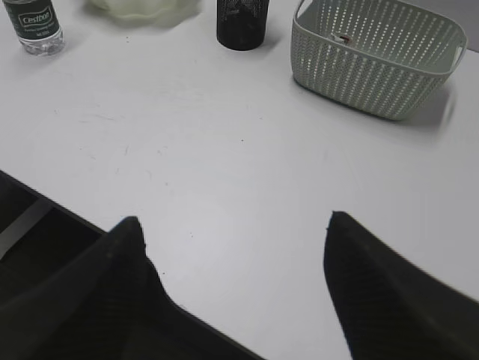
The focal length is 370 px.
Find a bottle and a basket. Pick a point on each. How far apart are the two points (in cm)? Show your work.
Bottle: at (34, 19), depth ≈ 48.5 cm
Basket: at (383, 76), depth ≈ 43.6 cm
Offset across the image ≈ 44.8 cm
Depth offset = 48.5 - 43.6 = 4.9 cm
Straight-line distance = sqrt(offset across the image^2 + depth offset^2) = sqrt(44.8^2 + 4.9^2) = 45.1 cm
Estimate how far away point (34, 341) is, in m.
0.06
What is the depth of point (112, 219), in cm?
37.4
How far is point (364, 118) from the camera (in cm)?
48.8
